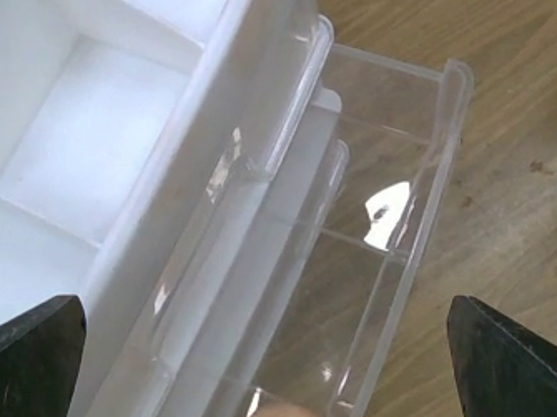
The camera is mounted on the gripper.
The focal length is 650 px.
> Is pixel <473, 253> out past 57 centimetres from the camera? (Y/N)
N
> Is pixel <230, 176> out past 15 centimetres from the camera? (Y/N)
Y
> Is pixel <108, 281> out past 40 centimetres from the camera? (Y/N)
N
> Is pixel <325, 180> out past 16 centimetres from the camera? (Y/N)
Y
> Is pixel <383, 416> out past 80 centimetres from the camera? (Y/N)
N
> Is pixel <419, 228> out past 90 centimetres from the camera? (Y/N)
N
